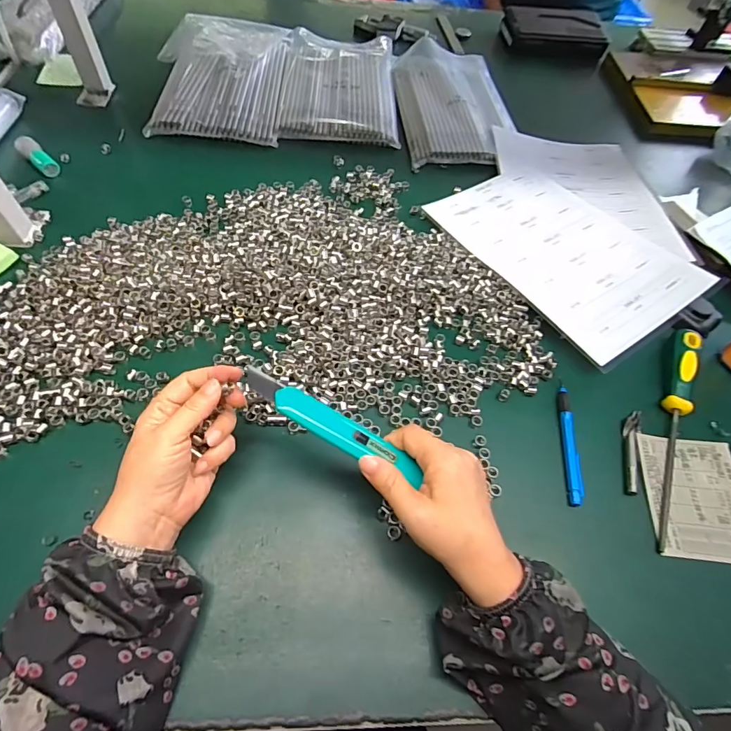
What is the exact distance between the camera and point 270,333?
44.6cm

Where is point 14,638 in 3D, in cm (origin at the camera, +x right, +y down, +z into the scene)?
(-20.4, 15.9, 24.8)

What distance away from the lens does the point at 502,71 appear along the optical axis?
93.4cm

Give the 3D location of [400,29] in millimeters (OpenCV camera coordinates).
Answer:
(70, -677, 866)

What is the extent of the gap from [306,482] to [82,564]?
0.541 feet

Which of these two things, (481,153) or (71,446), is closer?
(71,446)

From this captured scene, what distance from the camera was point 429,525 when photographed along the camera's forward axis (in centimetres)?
27.1

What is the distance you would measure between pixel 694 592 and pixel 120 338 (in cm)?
55.9

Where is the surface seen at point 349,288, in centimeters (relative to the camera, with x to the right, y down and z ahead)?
(-1.8, -8.4, 46.8)

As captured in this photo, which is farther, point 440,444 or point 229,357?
point 229,357

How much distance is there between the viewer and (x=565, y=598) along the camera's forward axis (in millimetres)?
275

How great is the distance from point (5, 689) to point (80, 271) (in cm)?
36.6

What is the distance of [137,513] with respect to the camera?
280 mm

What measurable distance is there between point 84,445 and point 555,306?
49.1cm

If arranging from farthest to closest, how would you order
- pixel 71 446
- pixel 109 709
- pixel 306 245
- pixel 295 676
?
1. pixel 306 245
2. pixel 71 446
3. pixel 295 676
4. pixel 109 709

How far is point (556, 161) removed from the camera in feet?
2.228

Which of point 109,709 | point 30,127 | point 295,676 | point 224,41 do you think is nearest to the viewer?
point 109,709

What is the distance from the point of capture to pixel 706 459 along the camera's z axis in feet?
1.359

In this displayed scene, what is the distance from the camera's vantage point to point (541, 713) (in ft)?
0.883

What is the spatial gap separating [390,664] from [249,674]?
99 millimetres

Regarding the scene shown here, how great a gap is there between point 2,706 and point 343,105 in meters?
0.770

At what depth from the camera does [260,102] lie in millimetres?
663

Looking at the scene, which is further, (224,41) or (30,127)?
(224,41)
